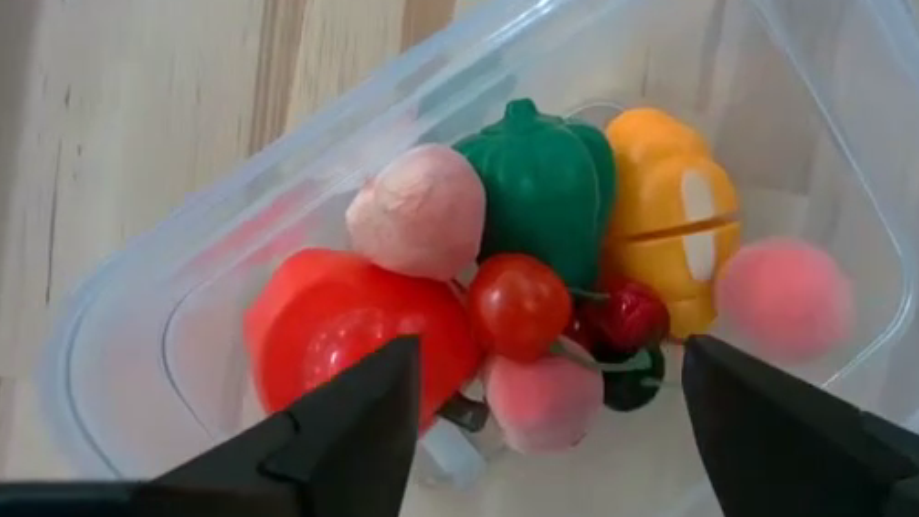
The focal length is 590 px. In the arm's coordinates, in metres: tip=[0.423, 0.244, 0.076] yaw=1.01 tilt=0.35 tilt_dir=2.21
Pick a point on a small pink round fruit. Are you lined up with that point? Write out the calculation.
Small pink round fruit: at (545, 393)
Going straight down, the gripper lands at: (537, 341)
Error right in the image ≈ 0.003 m
Error up in the image ≈ -0.015 m
Image right, in the arm's axes = (cos(yaw), sin(yaw)) = (cos(1.01), sin(1.01)) = (0.532, 0.847)
Image up, in the arm's axes = (-sin(yaw), cos(yaw)) = (-0.847, 0.532)
Move = error right × image right + error up × image up = 0.003 × (0.532, 0.847) + (-0.015) × (-0.847, 0.532) = (0.014, -0.005) m
Goal = tip + move = (0.423, 0.244) + (0.014, -0.005) = (0.437, 0.239) m
Length of the move = √(0.014² + (-0.005)²) = 0.015 m
Lined up (within 0.02 m)? 0.015 < 0.02, so yes
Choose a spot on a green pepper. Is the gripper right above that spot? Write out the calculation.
Green pepper: at (539, 158)
Going straight down, the gripper lands at: (537, 341)
Error right in the image ≈ 0.002 m
Error up in the image ≈ 0.044 m
Image right, in the arm's axes = (cos(yaw), sin(yaw)) = (cos(1.01), sin(1.01)) = (0.532, 0.847)
Image up, in the arm's axes = (-sin(yaw), cos(yaw)) = (-0.847, 0.532)
Move = error right × image right + error up × image up = 0.002 × (0.532, 0.847) + 0.044 × (-0.847, 0.532) = (-0.036, 0.025) m
Goal = tip + move = (0.423, 0.244) + (-0.036, 0.025) = (0.387, 0.269) m
Length of the move = √((-0.036)² + 0.025²) = 0.044 m
Lined up (within 0.02 m)? 0.044 ≥ 0.02, so no
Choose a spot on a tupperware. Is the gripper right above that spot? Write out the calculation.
Tupperware: at (748, 28)
Going straight down, the gripper lands at: (537, 341)
Error right in the image ≈ 0.081 m
Error up in the image ≈ 0.096 m
Image right, in the arm's axes = (cos(yaw), sin(yaw)) = (cos(1.01), sin(1.01)) = (0.532, 0.847)
Image up, in the arm's axes = (-sin(yaw), cos(yaw)) = (-0.847, 0.532)
Move = error right × image right + error up × image up = 0.081 × (0.532, 0.847) + 0.096 × (-0.847, 0.532) = (-0.038, 0.120) m
Goal = tip + move = (0.423, 0.244) + (-0.038, 0.120) = (0.385, 0.364) m
Length of the move = √((-0.038)² + 0.120²) = 0.126 m
Lined up (within 0.02 m)? 0.126 ≥ 0.02, so no
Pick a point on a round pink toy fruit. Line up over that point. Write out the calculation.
Round pink toy fruit: at (415, 214)
Going straight down, the gripper lands at: (537, 341)
Error right in the image ≈ -0.028 m
Error up in the image ≈ 0.029 m
Image right, in the arm's axes = (cos(yaw), sin(yaw)) = (cos(1.01), sin(1.01)) = (0.532, 0.847)
Image up, in the arm's axes = (-sin(yaw), cos(yaw)) = (-0.847, 0.532)
Move = error right × image right + error up × image up = -0.028 × (0.532, 0.847) + 0.029 × (-0.847, 0.532) = (-0.039, -0.008) m
Goal = tip + move = (0.423, 0.244) + (-0.039, -0.008) = (0.384, 0.236) m
Length of the move = √((-0.039)² + (-0.008)²) = 0.040 m
Lined up to begin with (within 0.02 m)? 0.040 ≥ 0.02, so no
